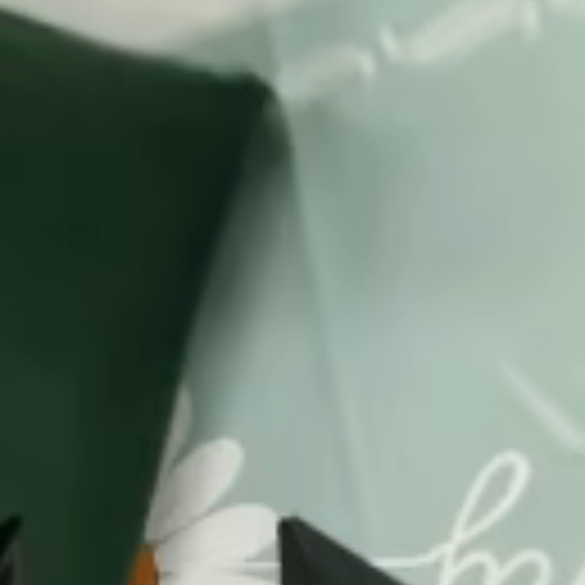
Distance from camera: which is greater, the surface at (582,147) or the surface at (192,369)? The surface at (192,369)
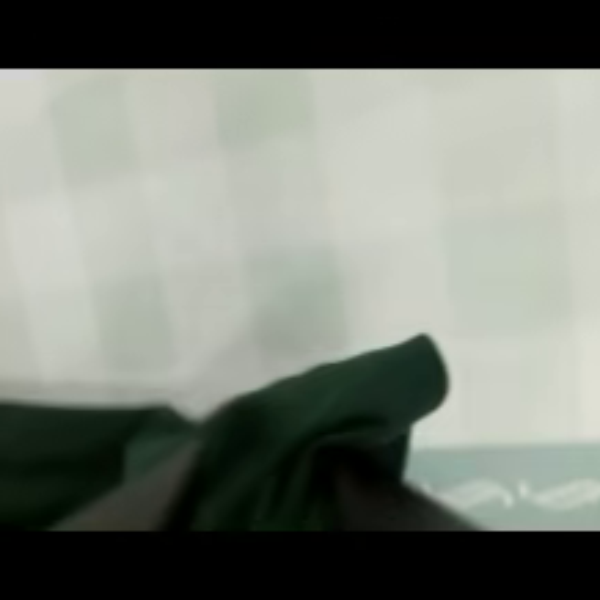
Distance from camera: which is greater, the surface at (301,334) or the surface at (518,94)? The surface at (301,334)
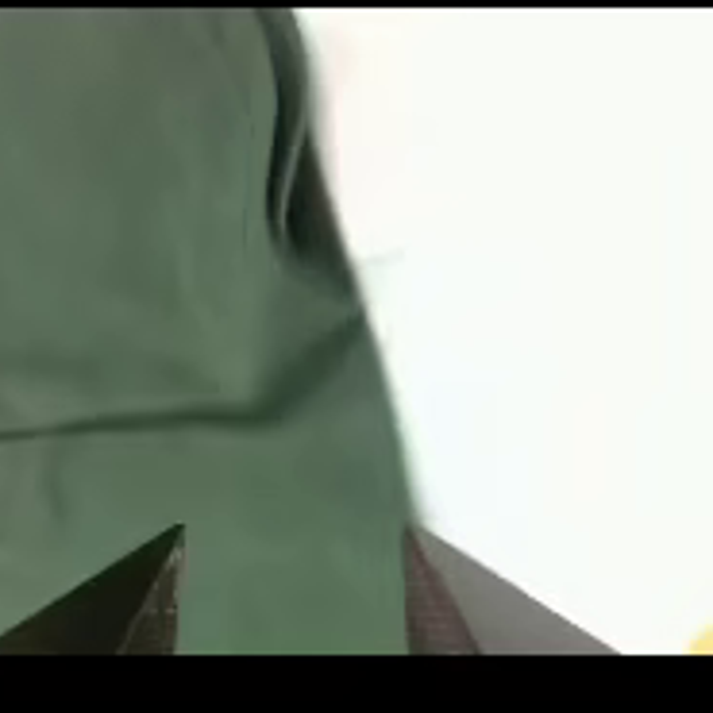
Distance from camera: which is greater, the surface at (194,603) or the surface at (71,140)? The surface at (194,603)
